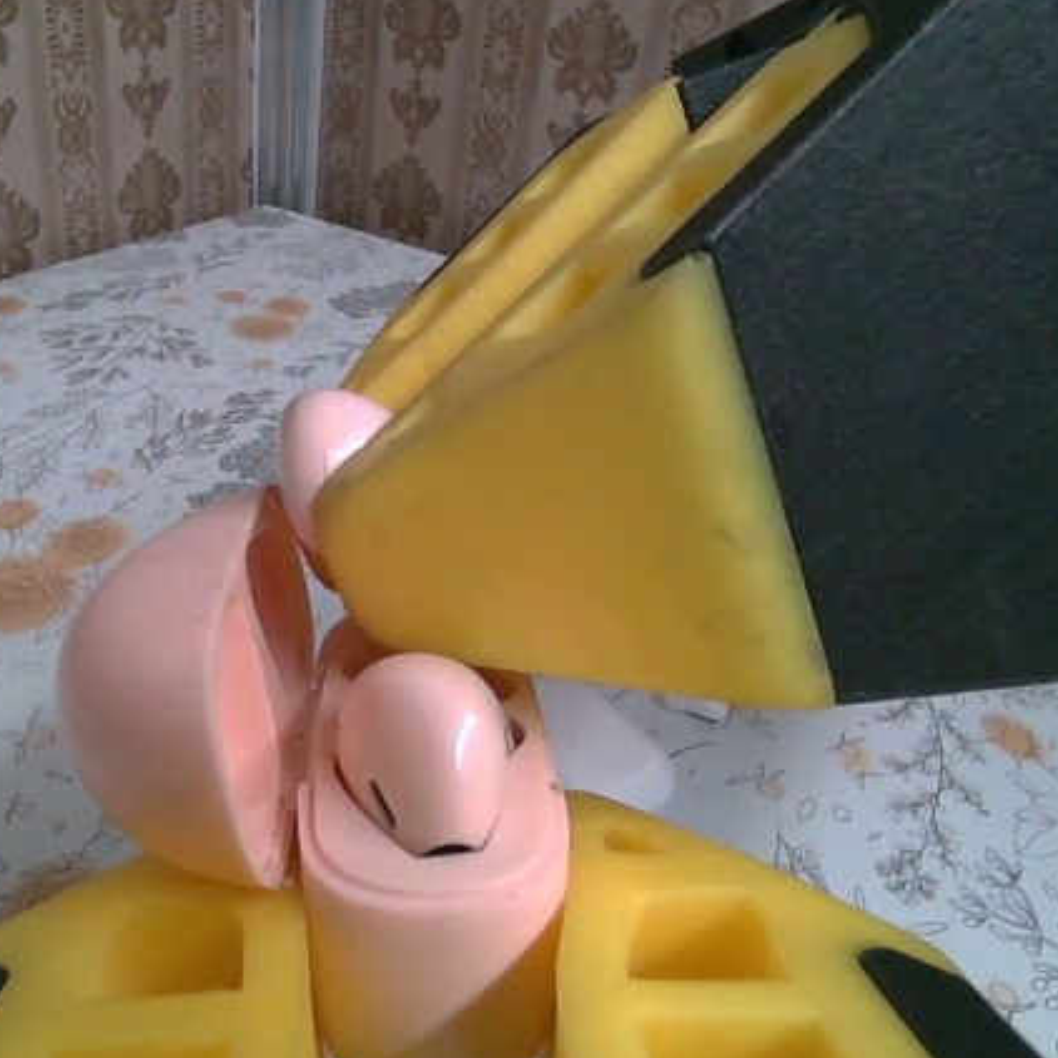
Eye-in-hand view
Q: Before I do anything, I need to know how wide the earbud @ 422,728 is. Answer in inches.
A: 0.5 inches
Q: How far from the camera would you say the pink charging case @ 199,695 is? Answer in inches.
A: 2.6 inches
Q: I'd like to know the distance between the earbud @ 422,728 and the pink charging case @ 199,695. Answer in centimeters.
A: 1.6 centimeters
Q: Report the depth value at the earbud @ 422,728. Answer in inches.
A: 2.7 inches
